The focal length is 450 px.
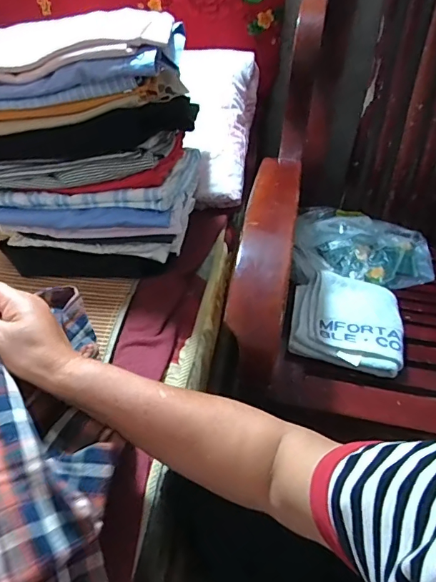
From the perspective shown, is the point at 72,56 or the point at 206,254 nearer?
the point at 72,56

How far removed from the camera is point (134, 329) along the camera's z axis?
603 mm

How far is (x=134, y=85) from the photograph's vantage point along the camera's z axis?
1.804 ft

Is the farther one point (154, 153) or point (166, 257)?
point (166, 257)

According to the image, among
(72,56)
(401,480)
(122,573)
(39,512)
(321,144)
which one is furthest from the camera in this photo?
(321,144)

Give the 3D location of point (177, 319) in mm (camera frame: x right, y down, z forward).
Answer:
(-57, 40, 635)

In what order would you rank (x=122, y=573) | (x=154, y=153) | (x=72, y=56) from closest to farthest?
(x=122, y=573)
(x=72, y=56)
(x=154, y=153)

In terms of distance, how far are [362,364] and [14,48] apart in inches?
25.38

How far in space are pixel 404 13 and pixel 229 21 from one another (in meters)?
0.347

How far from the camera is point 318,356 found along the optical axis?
0.713 m

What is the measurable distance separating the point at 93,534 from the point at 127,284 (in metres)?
0.358

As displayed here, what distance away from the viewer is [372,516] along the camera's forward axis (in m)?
0.287

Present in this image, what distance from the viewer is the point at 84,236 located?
2.157 feet

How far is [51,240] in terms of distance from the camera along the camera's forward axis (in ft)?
2.180

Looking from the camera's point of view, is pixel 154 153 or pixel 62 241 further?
pixel 62 241

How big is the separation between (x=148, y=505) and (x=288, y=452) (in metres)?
0.186

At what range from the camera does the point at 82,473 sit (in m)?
0.387

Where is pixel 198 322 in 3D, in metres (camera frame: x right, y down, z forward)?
(-0.029, 0.046, 0.648)

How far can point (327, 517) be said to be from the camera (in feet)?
1.054

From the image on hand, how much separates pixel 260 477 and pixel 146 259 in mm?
374

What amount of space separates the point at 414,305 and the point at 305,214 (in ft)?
0.959

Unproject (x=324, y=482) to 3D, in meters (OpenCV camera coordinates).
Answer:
(0.078, 0.142, 0.330)

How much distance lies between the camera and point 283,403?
0.660 metres
